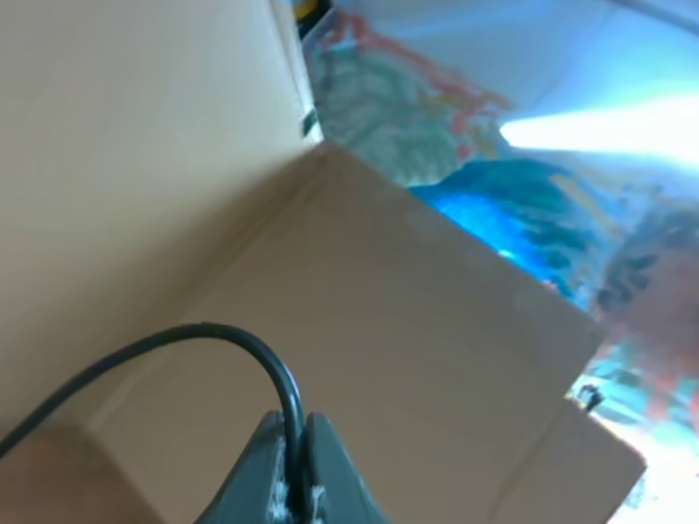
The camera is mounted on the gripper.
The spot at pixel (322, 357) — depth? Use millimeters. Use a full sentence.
In this image, the depth of the spot at pixel (322, 357) is roughly 935 mm.
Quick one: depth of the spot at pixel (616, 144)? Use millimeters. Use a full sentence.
The camera sees the spot at pixel (616, 144) at a depth of 2407 mm.
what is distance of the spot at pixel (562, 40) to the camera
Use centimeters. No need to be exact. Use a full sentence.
The distance from the camera to the spot at pixel (562, 40) is 251 cm.
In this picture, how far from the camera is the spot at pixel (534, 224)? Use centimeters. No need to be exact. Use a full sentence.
The z-distance from the camera to the spot at pixel (534, 224) is 238 cm.
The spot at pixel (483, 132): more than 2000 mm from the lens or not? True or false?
True
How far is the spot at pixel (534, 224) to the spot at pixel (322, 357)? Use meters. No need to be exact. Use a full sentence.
A straight line from the spot at pixel (534, 224) to the spot at pixel (322, 357) would be 1.73 m long.
